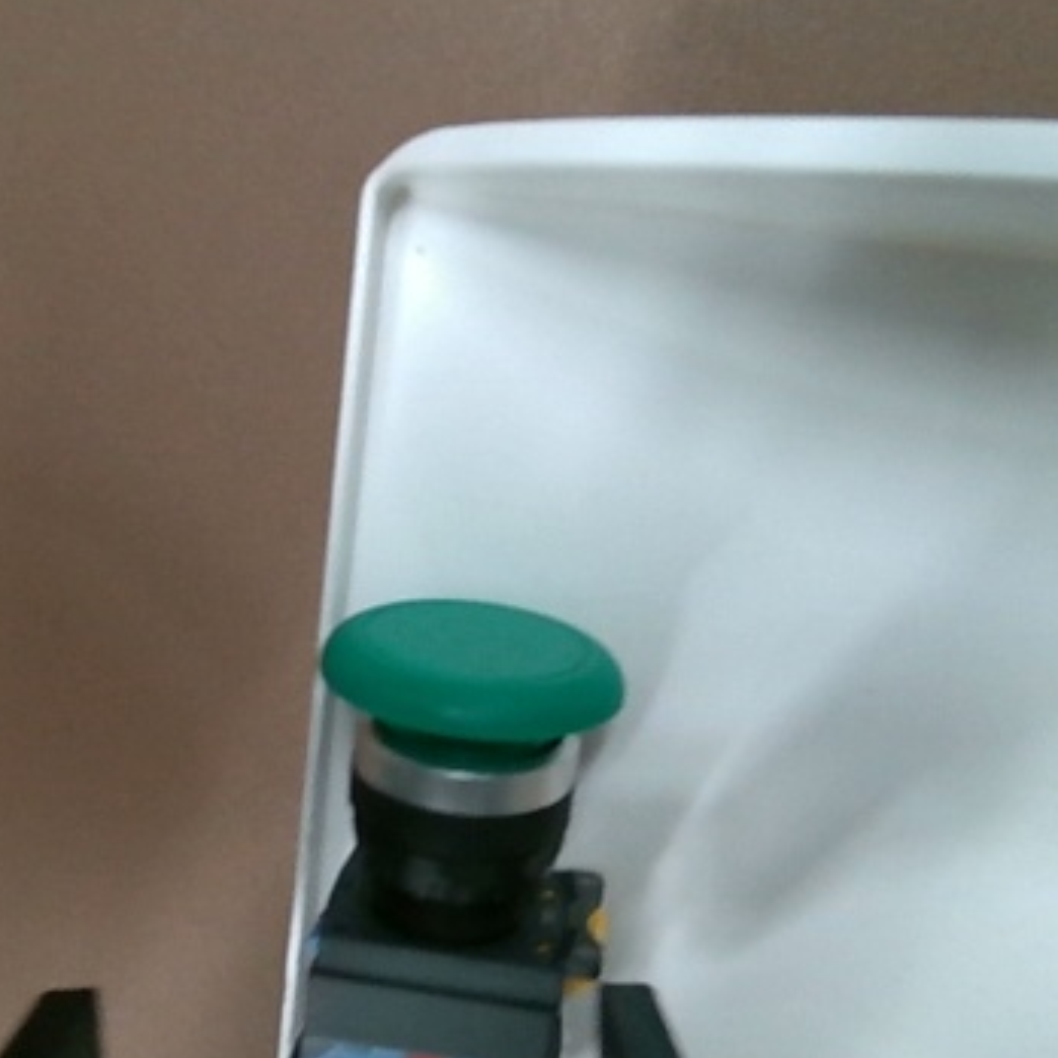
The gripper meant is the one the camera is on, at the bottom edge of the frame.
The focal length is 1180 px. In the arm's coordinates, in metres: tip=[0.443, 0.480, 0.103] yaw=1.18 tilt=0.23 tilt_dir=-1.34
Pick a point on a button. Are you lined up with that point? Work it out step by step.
Button: at (463, 895)
Where the gripper would land: (346, 1031)
Gap right in the image ≈ 0.017 m
Gap up in the image ≈ 0.023 m
Image right, in the arm's axes = (cos(yaw), sin(yaw)) = (cos(1.18), sin(1.18)) = (0.381, 0.925)
Image up, in the arm's axes = (-sin(yaw), cos(yaw)) = (-0.925, 0.381)
Move = gap right · image right + gap up · image up = 0.017 · (0.381, 0.925) + 0.023 · (-0.925, 0.381) = (-0.015, 0.024) m
New position = tip + move = (0.443, 0.480) + (-0.015, 0.024) = (0.428, 0.504) m
Length of the move = √((-0.015)² + 0.024²) = 0.028 m
Lined up (within 0.02 m)? 0.028 ≥ 0.02, so no
